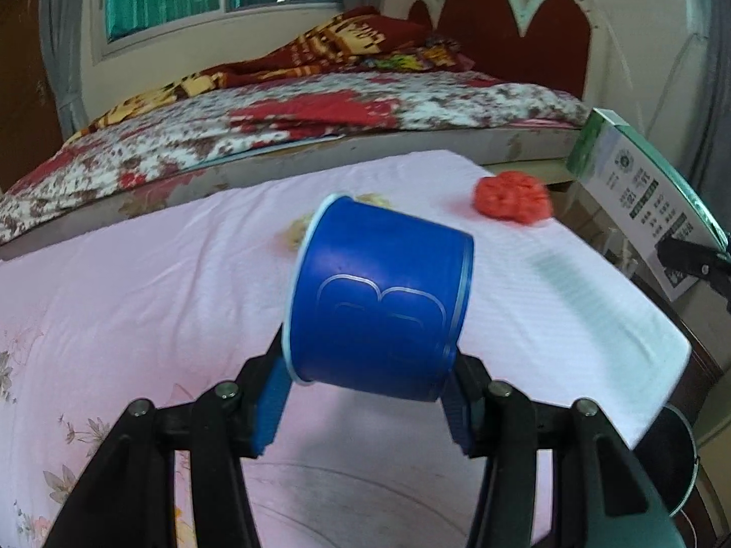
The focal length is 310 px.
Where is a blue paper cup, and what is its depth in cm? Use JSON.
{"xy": [380, 296], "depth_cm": 9.0}
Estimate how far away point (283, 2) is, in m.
1.450
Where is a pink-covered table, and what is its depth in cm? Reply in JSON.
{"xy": [118, 291], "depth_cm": 28.1}
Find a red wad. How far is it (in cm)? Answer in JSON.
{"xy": [514, 195], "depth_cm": 35.3}
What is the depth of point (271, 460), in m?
0.165
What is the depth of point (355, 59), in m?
1.217
